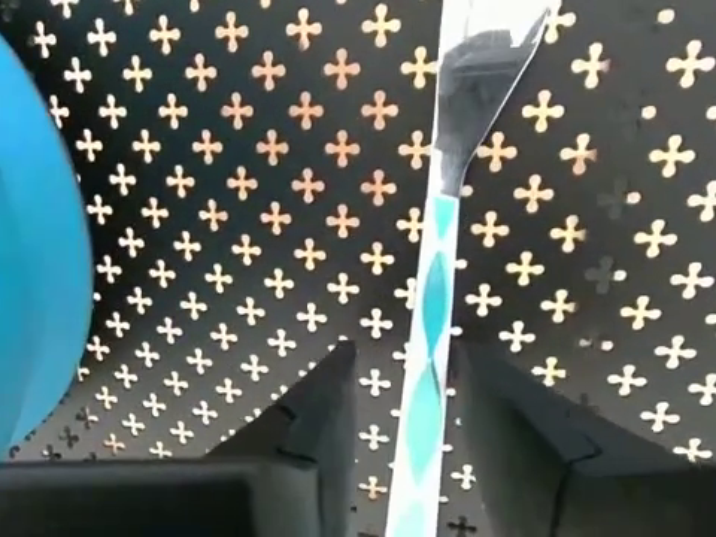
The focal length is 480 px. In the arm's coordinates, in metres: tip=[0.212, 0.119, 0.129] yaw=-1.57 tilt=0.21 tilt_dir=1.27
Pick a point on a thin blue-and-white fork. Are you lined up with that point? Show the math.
Thin blue-and-white fork: at (431, 282)
Spot straight below the gripper: (403, 357)
Offset right in the picture ≈ 0.005 m
Offset up in the picture ≈ 0.018 m
Picture right, in the arm's axes = (cos(yaw), sin(yaw)) = (cos(-1.57), sin(-1.57)) = (0.001, -1.000)
Picture up, in the arm's axes = (-sin(yaw), cos(yaw)) = (1.000, 0.001)
Move = offset right × picture right + offset up × picture up = 0.005 × (0.001, -1.000) + 0.018 × (1.000, 0.001) = (0.018, -0.005) m
New position = tip + move = (0.212, 0.119) + (0.018, -0.005) = (0.230, 0.114) m
Distance to move = √(0.018² + (-0.005)²) = 0.019 m
Lined up (within 0.02 m)? 0.019 < 0.02, so yes
